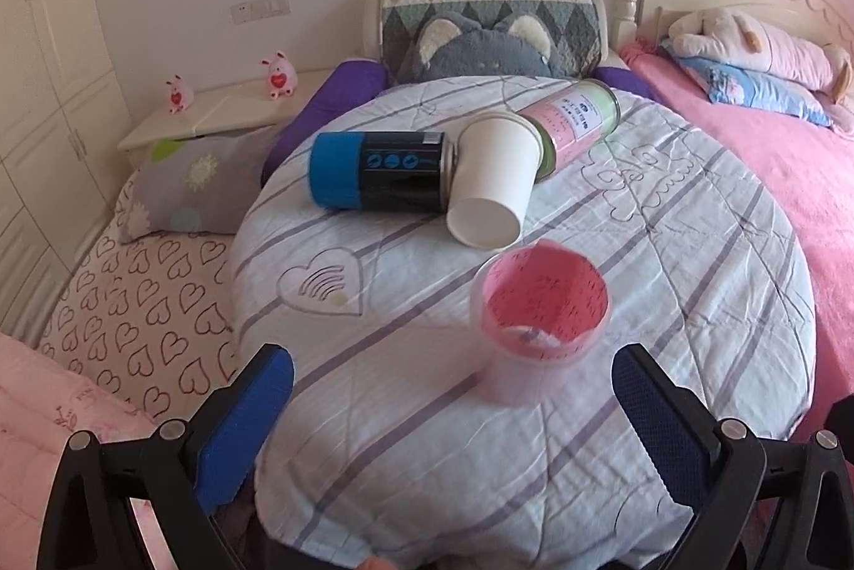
Q1. To widen the gap between the blue-and-black can at pixel x=378, y=168 and the pink plastic cup at pixel x=537, y=318 by nudging only the pink plastic cup at pixel x=537, y=318, which side of the pink plastic cup at pixel x=537, y=318 do you touch, right or left, in the camera's view?
A: left B: right
A1. A

Q2. Which side of centre would the pink-and-green can at pixel x=575, y=121 appear on in a copy of this photo wrongly mirrored left-to-right twice, left or right?
A: left B: right
A2. B

Q3. If the blue-and-black can at pixel x=378, y=168 should be pushed away from the pink-and-green can at pixel x=575, y=121, do the fingers go on its right or left side in the camera image?
A: left B: right
A3. B

